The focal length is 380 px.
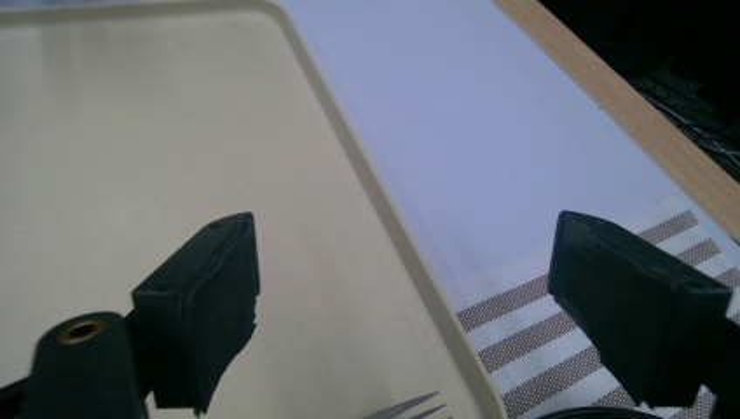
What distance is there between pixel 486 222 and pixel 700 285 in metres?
0.19

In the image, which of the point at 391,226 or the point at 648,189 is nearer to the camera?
the point at 391,226

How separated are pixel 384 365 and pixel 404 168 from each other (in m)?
0.13

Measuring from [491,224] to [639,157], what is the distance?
169mm

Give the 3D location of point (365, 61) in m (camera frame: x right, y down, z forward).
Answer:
(-0.003, -0.127, 0.327)

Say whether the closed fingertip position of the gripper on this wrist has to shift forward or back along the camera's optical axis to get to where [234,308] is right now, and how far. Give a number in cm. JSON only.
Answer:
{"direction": "back", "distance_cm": 3.4}

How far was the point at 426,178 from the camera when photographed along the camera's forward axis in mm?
263

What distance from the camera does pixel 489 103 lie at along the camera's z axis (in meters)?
0.32

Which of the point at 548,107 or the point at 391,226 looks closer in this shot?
the point at 391,226

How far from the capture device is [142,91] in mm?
262

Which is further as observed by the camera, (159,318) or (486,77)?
(486,77)

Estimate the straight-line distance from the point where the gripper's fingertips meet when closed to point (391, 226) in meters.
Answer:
0.11

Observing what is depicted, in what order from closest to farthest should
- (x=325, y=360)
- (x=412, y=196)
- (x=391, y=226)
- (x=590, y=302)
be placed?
(x=590, y=302), (x=325, y=360), (x=391, y=226), (x=412, y=196)

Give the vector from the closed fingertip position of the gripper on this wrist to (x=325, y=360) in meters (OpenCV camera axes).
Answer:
(-0.030, 0.067, 0.071)

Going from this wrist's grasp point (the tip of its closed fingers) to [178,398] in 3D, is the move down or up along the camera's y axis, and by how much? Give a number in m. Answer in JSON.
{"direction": "down", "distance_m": 0.026}

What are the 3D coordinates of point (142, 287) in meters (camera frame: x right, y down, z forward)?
(-0.037, 0.013, 0.062)

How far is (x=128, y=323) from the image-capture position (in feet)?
0.20

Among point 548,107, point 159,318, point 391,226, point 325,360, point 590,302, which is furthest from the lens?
point 548,107

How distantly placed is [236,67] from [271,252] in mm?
164

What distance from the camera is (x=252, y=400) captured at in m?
0.17

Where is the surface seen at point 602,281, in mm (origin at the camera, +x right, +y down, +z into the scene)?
(48, 15, 78)

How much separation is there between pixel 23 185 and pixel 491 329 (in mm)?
269

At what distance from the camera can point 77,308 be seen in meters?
0.18

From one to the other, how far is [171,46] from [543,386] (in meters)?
0.34

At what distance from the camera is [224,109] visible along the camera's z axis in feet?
0.87

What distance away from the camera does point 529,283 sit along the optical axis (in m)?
0.23

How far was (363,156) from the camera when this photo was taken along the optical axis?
0.24 m
